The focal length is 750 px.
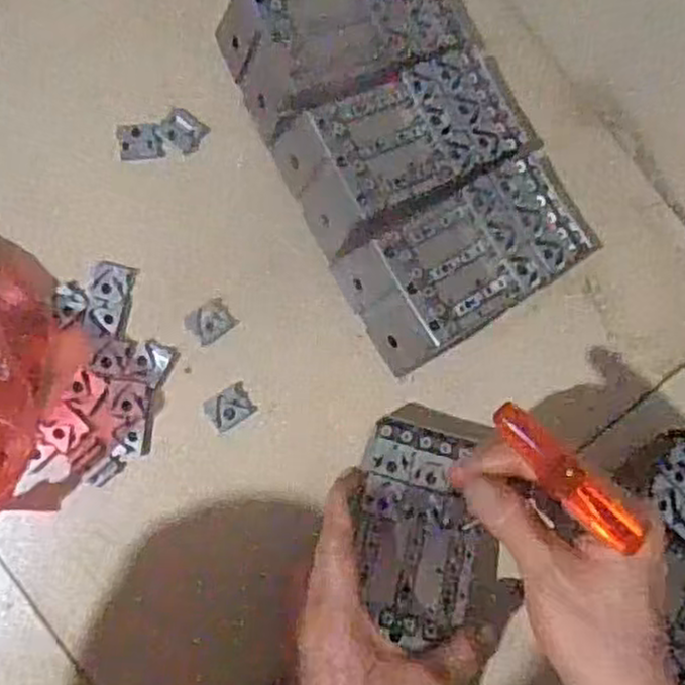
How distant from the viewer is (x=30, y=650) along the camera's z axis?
477 millimetres

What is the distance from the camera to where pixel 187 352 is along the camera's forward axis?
0.491 m

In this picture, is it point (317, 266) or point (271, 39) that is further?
point (317, 266)

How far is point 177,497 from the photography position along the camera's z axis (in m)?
0.492

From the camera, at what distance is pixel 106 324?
485 mm

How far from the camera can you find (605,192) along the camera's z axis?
1.707 ft

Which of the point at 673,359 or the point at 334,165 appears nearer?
the point at 334,165

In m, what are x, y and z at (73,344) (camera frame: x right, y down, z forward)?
(-0.175, 0.001, 0.482)

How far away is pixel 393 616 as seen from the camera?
433 millimetres

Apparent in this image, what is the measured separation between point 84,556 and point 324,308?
8.86 inches

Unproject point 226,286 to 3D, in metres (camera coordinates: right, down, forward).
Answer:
(-0.078, -0.038, 0.496)

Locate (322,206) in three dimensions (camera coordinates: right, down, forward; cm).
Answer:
(-1.3, -8.7, 47.2)

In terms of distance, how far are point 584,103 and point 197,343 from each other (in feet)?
1.043

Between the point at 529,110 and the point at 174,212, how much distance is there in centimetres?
25.7

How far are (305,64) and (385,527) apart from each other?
0.284 m

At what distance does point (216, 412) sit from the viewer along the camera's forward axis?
0.489 m

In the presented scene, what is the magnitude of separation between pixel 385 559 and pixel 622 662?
14.9 centimetres

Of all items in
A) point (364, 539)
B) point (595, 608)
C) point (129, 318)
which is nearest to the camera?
point (595, 608)

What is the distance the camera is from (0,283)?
0.460m

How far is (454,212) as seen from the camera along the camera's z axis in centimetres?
46.4

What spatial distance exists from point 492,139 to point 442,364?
0.151 meters

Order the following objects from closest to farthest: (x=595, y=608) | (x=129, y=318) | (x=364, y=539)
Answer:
1. (x=595, y=608)
2. (x=364, y=539)
3. (x=129, y=318)

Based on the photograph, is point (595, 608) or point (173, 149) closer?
point (595, 608)
